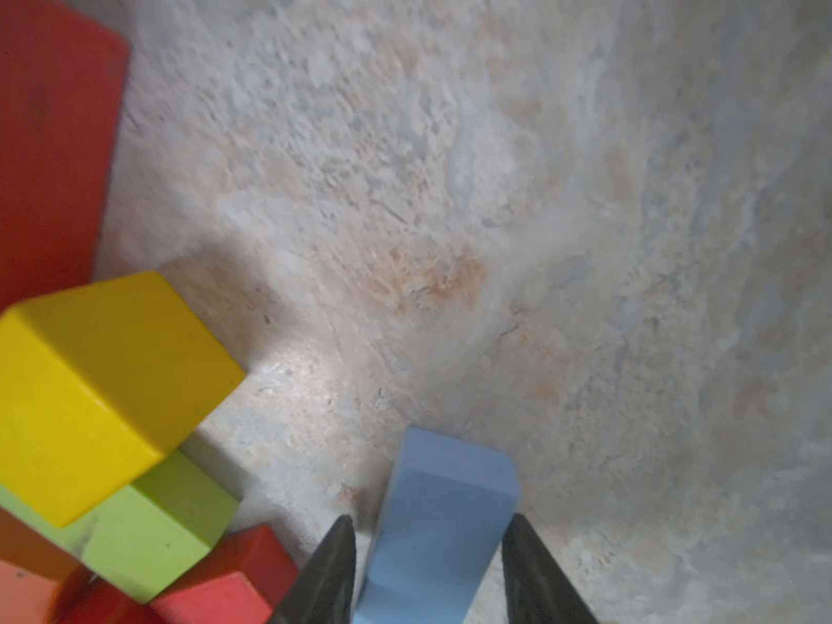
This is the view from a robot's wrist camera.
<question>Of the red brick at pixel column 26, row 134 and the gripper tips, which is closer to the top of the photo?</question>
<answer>The red brick at pixel column 26, row 134 is nearer the top of the photo than the gripper tips.</answer>
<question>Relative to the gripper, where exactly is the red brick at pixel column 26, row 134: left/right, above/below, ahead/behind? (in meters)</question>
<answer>0.067 m to the left, 0.089 m up and 0.002 m forward in the hand's frame.</answer>
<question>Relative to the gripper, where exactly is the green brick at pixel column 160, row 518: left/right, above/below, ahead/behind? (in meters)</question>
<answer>0.066 m to the left, 0.011 m up and 0.006 m back in the hand's frame.</answer>
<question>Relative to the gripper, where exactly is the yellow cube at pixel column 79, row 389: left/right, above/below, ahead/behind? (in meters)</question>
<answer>0.059 m to the left, 0.054 m up and 0.015 m back in the hand's frame.</answer>
